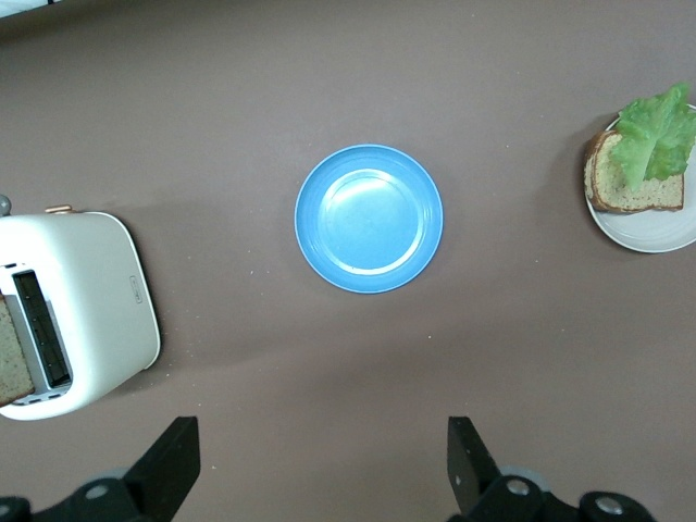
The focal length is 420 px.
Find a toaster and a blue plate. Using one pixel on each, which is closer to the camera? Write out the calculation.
Toaster: pixel (73, 287), depth: about 45.0 cm
Blue plate: pixel (368, 211), depth: about 58.0 cm
Comparison: 45.0 < 58.0
Closer: toaster
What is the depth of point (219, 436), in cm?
62.8
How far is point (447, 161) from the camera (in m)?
0.580
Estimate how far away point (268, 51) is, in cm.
56.5
